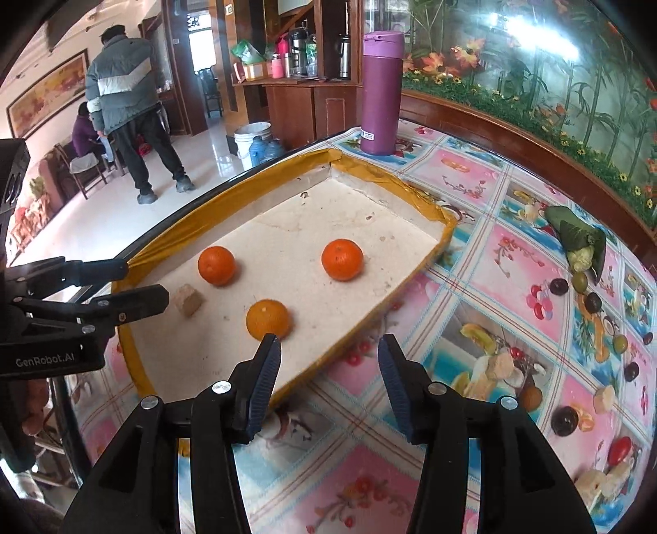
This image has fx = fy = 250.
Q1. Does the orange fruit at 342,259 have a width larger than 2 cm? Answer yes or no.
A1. Yes.

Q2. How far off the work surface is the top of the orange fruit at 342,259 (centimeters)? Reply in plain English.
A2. It reaches 2.8 cm.

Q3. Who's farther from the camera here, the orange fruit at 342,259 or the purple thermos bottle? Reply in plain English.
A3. That would be the purple thermos bottle.

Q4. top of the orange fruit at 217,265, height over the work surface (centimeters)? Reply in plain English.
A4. Its top is 2.9 cm up.

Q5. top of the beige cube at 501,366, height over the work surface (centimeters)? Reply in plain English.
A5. It reaches 1.7 cm.

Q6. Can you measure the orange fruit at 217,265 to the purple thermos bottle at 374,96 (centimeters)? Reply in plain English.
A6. Looks like 33.6 cm.

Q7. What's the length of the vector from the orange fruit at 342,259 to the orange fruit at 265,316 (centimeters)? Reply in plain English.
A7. Somewhere around 7.7 cm.

